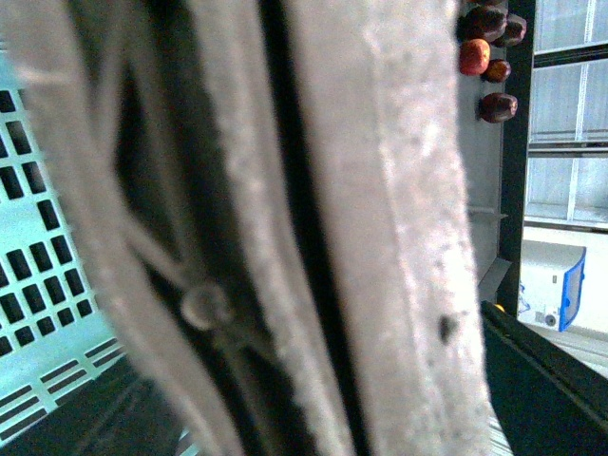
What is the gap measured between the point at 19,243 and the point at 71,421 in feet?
0.817

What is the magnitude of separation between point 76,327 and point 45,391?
1.85 inches

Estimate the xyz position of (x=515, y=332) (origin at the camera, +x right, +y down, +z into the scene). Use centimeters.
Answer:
(4.6, 2.2, 8.3)

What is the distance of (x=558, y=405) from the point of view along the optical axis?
0.231 feet

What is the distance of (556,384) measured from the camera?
0.071 metres

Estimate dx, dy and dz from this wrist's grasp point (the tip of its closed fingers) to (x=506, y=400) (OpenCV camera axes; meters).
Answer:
(0.037, 0.017, -0.017)

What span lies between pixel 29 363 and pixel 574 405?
1.039ft

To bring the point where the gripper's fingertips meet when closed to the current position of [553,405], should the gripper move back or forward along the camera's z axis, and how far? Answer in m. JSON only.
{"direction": "back", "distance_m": 0.030}

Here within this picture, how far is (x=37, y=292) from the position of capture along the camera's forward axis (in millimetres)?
266

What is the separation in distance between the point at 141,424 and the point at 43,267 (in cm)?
25.0

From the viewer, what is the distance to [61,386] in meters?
0.276

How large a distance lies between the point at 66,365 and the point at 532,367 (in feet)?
1.018

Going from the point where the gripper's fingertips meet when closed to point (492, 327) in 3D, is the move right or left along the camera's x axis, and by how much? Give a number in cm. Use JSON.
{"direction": "right", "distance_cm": 3.6}

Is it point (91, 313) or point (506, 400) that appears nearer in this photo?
point (506, 400)

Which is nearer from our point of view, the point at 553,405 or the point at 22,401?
the point at 553,405

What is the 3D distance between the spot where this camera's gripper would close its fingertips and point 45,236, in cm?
25.4

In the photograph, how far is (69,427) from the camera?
0.200 feet

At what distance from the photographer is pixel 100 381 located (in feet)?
0.232

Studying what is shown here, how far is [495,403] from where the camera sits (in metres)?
0.089

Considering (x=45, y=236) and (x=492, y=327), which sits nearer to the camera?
(x=492, y=327)

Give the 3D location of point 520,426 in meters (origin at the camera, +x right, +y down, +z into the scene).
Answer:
(0.047, 0.042, 0.081)

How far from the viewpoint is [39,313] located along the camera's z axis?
268mm

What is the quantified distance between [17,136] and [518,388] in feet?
1.003

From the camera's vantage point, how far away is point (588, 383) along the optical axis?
69mm

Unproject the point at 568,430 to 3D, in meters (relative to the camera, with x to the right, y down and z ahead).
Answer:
(0.048, 0.036, 0.069)
